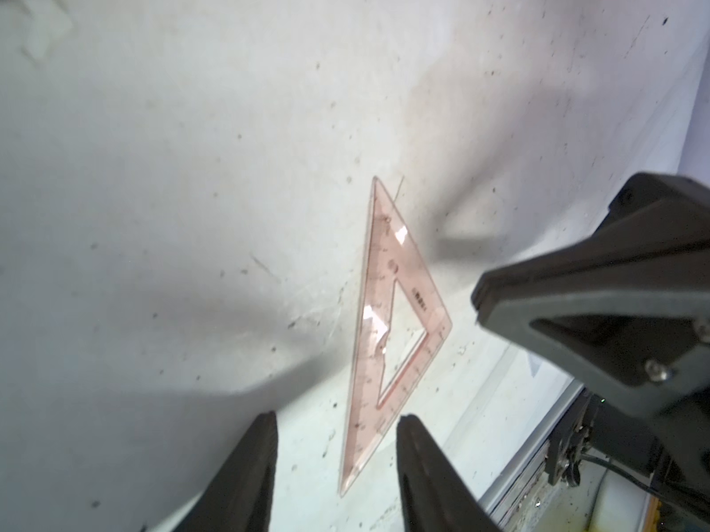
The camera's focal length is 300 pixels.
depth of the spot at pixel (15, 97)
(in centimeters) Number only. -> 5
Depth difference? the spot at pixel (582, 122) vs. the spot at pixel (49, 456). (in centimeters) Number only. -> 14
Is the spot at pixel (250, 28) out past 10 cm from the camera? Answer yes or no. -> no
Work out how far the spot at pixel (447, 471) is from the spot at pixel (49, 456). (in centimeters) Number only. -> 9
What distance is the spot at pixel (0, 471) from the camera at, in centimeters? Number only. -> 6
